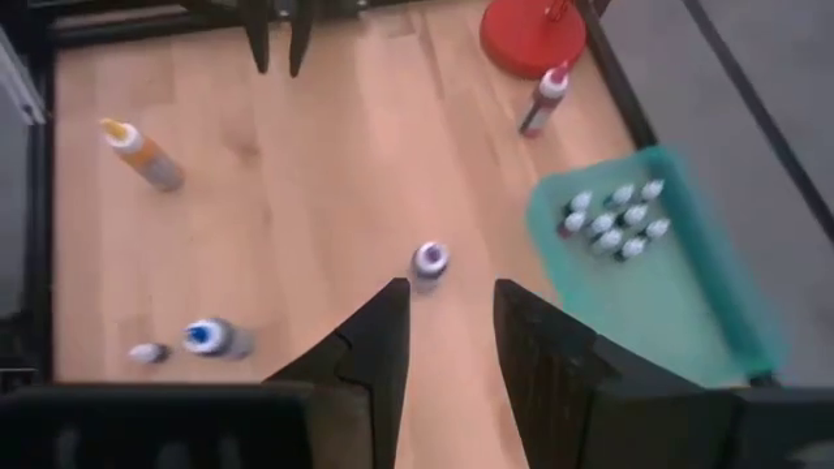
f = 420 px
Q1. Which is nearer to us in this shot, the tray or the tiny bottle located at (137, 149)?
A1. The tiny bottle, I think.

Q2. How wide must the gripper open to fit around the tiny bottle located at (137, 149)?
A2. Best guess: 35 millimeters.

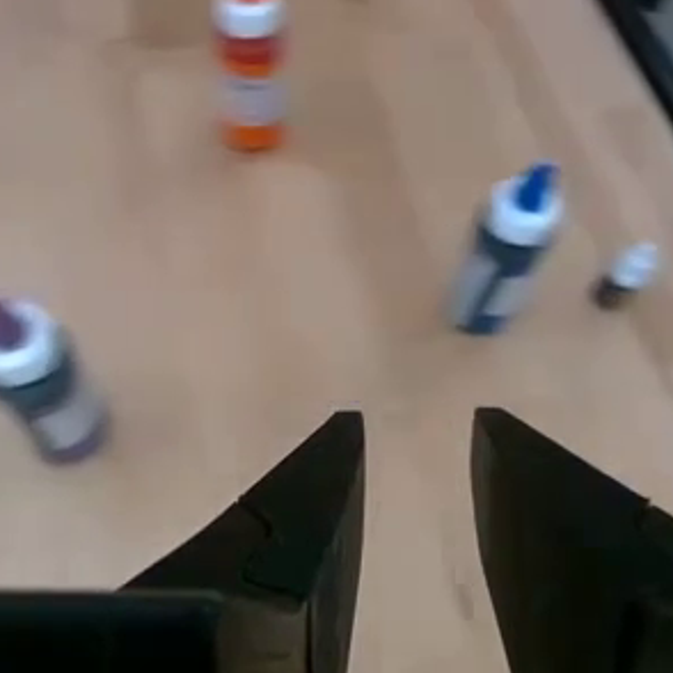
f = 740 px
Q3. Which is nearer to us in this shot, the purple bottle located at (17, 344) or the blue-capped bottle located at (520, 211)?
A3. The purple bottle, I think.

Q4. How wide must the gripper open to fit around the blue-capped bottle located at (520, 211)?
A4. Best guess: 31 millimeters.

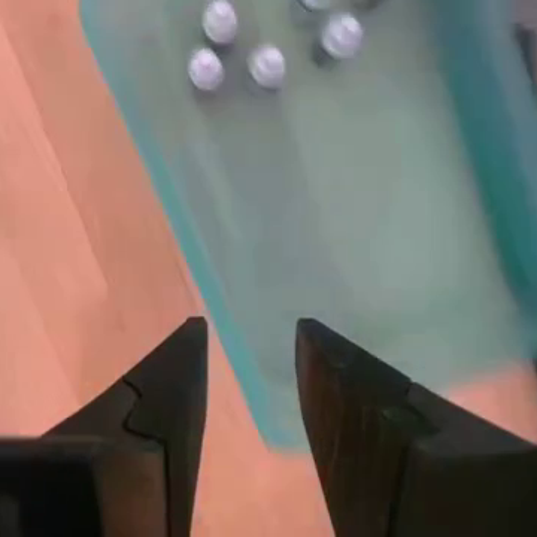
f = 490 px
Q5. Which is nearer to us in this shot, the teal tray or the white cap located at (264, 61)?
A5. The white cap, I think.

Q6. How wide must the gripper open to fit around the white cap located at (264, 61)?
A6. Best guess: 20 millimeters.

